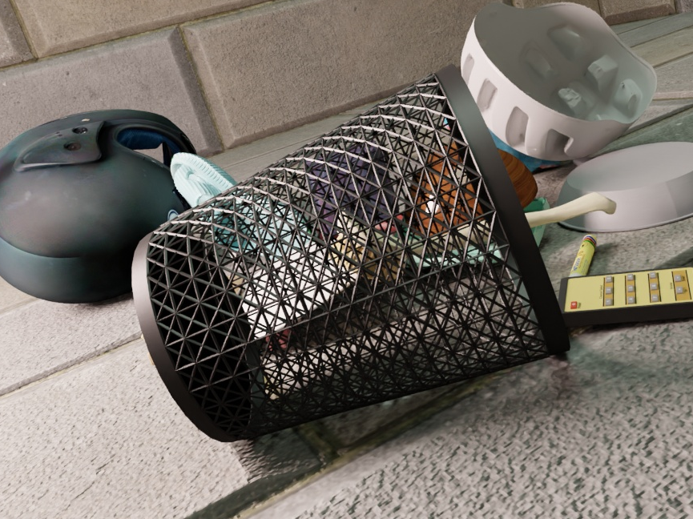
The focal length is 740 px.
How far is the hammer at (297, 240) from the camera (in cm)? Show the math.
Opposite edges: (217, 235), (404, 246)
True size parallel to the image plane ≈ 25.2 cm
Size in the image = √((404 − 217)² + (246 − 235)²) = 187 px
Distance = focal length × true size ÷ size in the image = 740 × 25.2 ÷ 187 = 99.7 cm
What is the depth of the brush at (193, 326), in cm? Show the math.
Opposite edges: (137, 313), (255, 313)
True size parallel to the image plane ≈ 12.1 cm
Size in the image = 255 − 137 = 118 px
Distance = focal length × true size ÷ size in the image = 740 × 12.1 ÷ 118 = 75.9 cm
